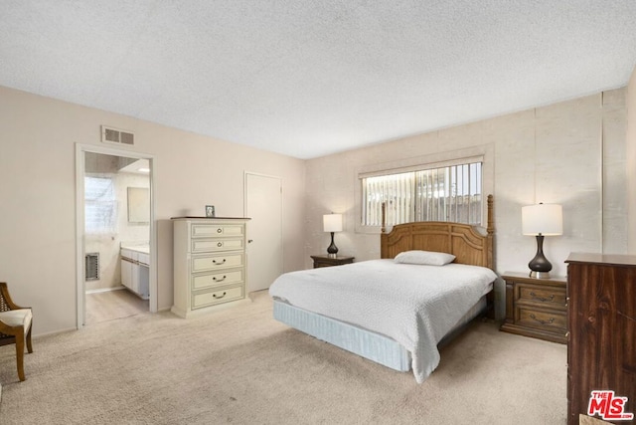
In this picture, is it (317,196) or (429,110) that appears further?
(317,196)

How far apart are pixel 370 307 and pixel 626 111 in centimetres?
313

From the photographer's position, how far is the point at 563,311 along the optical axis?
2857mm

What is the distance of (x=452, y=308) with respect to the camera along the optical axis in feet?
7.97

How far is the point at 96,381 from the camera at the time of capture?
2188 mm

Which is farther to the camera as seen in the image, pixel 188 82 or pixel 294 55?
pixel 188 82

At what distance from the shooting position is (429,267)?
353 cm

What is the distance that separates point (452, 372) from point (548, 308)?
4.71ft

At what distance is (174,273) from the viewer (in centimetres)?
404

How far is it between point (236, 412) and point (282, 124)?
10.5 ft

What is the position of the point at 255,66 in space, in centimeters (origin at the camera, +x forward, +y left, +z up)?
(248, 52, 122)

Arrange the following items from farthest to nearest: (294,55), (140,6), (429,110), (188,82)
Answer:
1. (429,110)
2. (188,82)
3. (294,55)
4. (140,6)

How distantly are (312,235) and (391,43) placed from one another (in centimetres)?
408

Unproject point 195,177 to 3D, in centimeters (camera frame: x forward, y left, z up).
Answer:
(432, 178, 50)

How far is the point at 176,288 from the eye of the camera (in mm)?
3979

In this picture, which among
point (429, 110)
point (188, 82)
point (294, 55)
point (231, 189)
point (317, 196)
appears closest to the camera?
point (294, 55)

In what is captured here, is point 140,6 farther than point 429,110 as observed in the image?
No

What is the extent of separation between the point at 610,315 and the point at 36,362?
3.94m

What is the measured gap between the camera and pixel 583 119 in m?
3.10

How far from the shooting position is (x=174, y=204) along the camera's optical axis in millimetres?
4090

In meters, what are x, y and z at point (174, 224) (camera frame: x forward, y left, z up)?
(4.02, 1.94, -0.16)

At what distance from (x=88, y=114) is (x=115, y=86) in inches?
33.7

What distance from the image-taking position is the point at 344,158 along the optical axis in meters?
5.33
